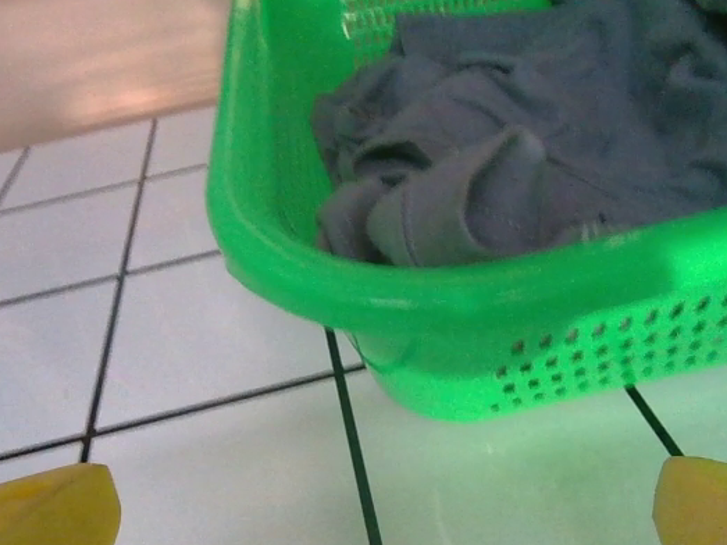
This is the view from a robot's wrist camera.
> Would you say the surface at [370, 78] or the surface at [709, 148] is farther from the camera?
The surface at [370, 78] is farther.
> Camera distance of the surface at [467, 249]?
Depth: 0.124 m.
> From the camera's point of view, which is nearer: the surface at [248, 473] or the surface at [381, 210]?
The surface at [381, 210], it seems.
